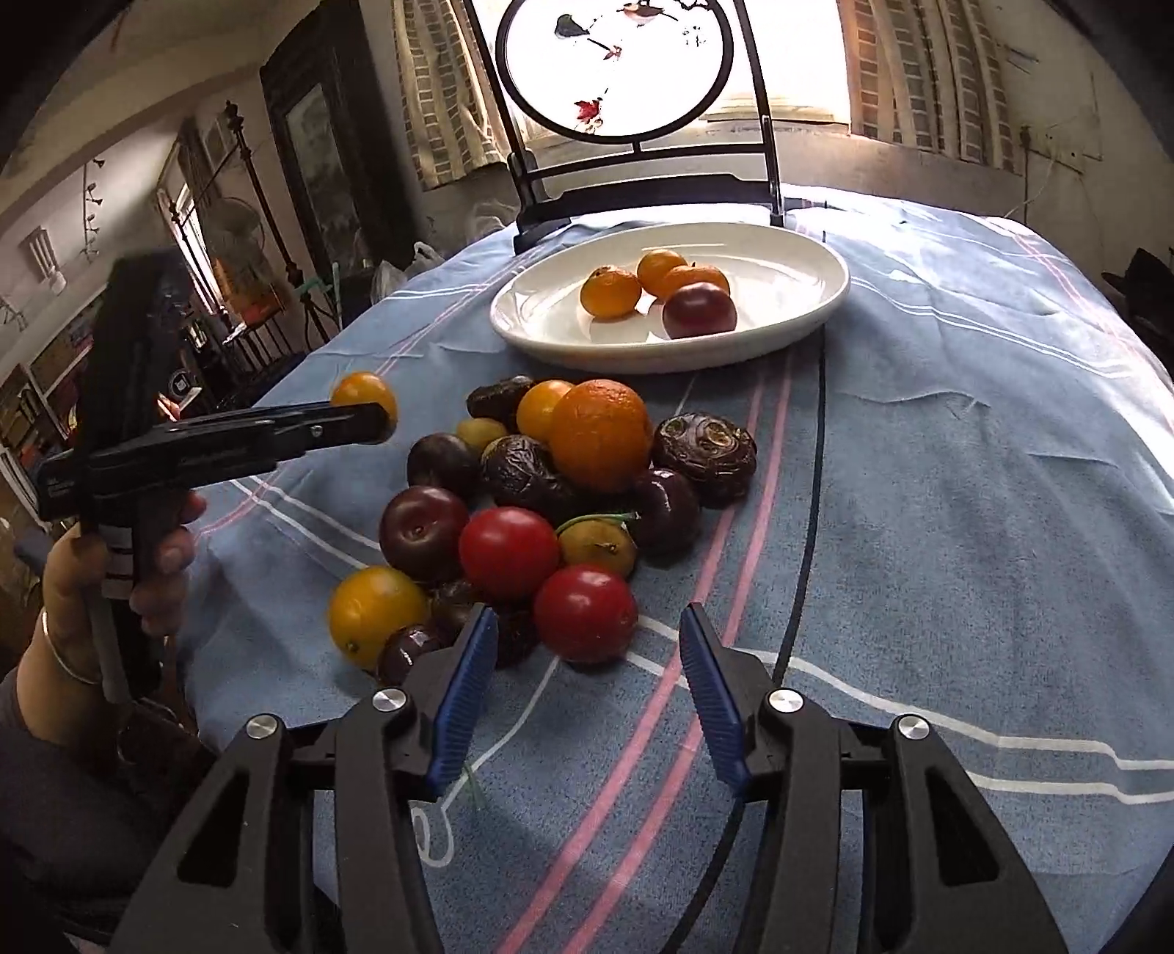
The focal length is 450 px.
right or left: where does the plate at (x=789, y=282) have to go to get to the red tomato at (x=585, y=610)? Answer: left
Take the plate at (x=789, y=282) as the reference point: in the frame, is the red tomato at (x=585, y=610) up or down from it? Answer: down
Is the red tomato at (x=585, y=610) too wide for the jaws at an opening of 0.62 inches? Answer: Yes
Looking at the red tomato at (x=585, y=610), would the plate at (x=789, y=282) have to come closer to the camera or go farther from it to end up there? Answer: closer
